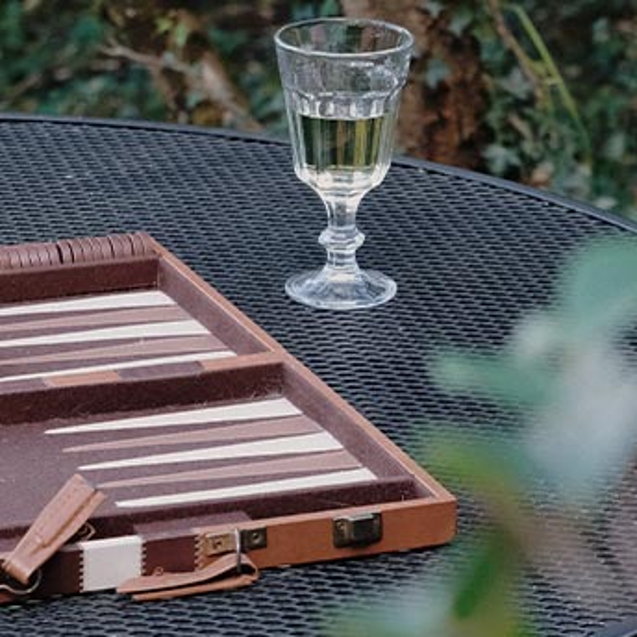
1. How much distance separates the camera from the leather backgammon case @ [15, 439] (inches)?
Approx. 67.4 inches
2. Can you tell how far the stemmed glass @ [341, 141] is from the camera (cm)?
Approx. 188.2 centimetres
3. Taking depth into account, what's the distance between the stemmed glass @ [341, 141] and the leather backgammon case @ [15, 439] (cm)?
Approx. 28.9 centimetres
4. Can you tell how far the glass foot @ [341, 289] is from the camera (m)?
Approx. 1.937 metres
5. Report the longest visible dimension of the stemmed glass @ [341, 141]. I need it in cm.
Approx. 16.0 centimetres
